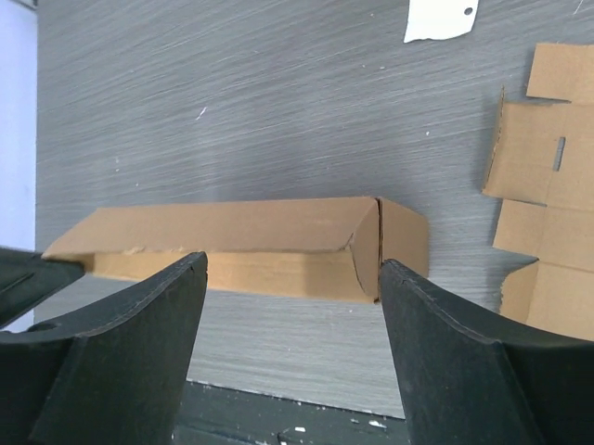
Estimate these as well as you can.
> If the image is split into two equal columns numbered 0 and 1 from the left, which holds the white paper tag located at x=433, y=19, column 0 or column 1?
column 1
> Which of left or right would make the claim 'the white paper tag located at x=433, y=19 isn't on the gripper's ___' the truth, judging by the camera view?
left
